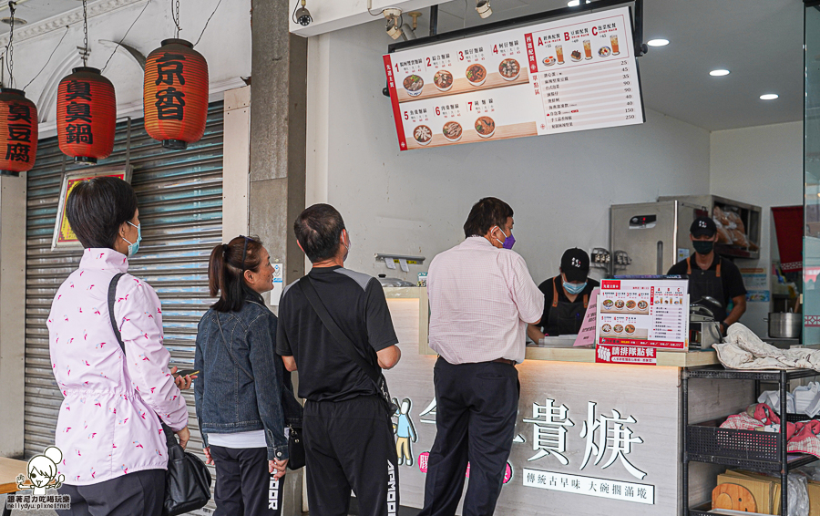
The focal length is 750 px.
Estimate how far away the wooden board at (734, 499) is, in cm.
346.9
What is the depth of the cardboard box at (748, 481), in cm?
338.9
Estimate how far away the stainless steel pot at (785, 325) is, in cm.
599.2
